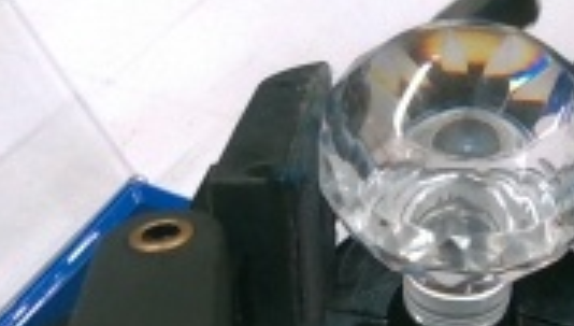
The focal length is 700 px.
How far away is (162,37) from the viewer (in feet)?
1.296

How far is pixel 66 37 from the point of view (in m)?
0.402

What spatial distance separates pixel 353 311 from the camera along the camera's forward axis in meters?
0.108

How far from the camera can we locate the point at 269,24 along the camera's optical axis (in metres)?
0.400

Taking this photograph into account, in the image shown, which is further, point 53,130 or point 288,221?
point 53,130

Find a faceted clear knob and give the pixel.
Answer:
(465, 146)

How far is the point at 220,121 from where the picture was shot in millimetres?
340

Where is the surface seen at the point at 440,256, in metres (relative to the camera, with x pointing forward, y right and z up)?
(0.080, 0.018, -0.011)

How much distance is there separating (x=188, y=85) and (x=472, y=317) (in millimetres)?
286

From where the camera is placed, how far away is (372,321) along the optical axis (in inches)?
4.20

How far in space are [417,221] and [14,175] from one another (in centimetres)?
22.7

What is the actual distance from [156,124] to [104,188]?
0.044 metres

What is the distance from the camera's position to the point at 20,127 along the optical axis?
26.9 centimetres

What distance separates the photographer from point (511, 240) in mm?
78

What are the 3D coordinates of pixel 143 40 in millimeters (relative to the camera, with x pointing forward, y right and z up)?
(394, -74, 65)

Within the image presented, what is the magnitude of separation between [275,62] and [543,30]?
0.150 m

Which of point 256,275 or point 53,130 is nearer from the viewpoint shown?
point 256,275
